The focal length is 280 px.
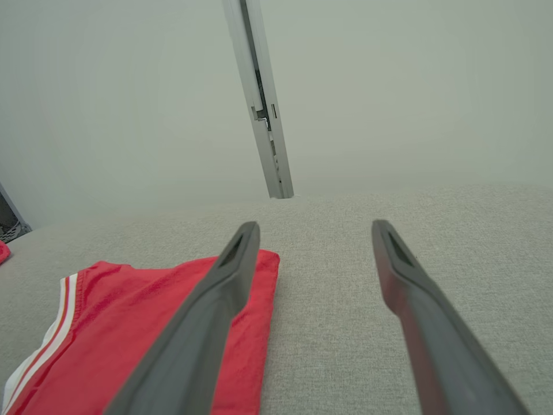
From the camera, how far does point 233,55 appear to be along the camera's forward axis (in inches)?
27.75

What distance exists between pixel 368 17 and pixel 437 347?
0.72 metres

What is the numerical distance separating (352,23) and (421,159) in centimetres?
37.1

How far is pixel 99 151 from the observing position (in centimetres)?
91.8

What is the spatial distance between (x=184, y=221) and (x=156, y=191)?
492mm

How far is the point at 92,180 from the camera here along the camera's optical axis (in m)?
0.98

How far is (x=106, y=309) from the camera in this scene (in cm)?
27.7

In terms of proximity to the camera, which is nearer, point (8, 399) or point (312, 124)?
point (8, 399)

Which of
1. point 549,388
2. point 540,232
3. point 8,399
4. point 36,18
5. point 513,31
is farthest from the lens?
point 36,18

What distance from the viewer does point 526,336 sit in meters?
0.20

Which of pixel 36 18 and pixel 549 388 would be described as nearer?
pixel 549 388

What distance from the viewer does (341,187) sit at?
0.80 metres

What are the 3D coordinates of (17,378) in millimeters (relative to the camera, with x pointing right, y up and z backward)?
(-218, -144, -248)

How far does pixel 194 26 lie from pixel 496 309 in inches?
31.51

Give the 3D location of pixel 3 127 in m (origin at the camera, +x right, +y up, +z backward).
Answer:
(-0.865, 0.256, -0.949)

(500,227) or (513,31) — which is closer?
(500,227)

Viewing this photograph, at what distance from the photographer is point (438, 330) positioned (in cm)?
6.3

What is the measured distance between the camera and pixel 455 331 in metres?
0.06

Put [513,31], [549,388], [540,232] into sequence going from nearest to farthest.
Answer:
[549,388] < [540,232] < [513,31]

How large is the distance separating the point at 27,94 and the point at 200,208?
751 millimetres

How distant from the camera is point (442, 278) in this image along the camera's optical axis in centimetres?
27.0

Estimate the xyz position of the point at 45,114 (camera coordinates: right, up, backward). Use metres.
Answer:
(-0.691, 0.278, -0.897)

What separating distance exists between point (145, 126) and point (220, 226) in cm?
54.7
